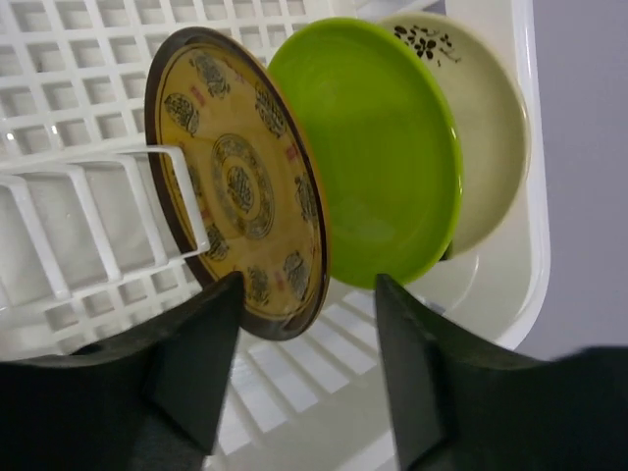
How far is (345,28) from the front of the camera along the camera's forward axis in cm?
17.9

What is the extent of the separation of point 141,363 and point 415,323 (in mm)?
59

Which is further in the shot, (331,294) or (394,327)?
(331,294)

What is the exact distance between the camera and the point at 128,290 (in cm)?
24.0

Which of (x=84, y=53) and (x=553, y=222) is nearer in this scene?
(x=84, y=53)

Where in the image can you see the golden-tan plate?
(240,182)

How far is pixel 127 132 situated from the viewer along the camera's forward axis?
8.93 inches

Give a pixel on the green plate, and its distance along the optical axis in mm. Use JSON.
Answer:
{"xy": [378, 147], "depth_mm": 201}

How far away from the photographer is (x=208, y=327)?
4.08 inches

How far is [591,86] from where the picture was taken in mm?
272

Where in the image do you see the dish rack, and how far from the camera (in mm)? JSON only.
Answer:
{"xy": [59, 59], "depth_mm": 206}

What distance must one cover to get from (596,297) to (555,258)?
4.0 cm

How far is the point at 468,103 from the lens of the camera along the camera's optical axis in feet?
0.67

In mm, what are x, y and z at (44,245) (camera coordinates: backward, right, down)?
(-216, -158, 7)

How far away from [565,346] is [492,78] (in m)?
0.24

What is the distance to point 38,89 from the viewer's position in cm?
20.3

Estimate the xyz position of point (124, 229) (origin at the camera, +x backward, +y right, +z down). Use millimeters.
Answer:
(-233, -121, -2)

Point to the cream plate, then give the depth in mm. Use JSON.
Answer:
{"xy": [481, 128], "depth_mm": 203}

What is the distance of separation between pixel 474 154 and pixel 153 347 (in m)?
0.19

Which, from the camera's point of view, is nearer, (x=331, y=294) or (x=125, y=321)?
(x=125, y=321)

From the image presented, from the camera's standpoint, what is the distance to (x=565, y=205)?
0.30m
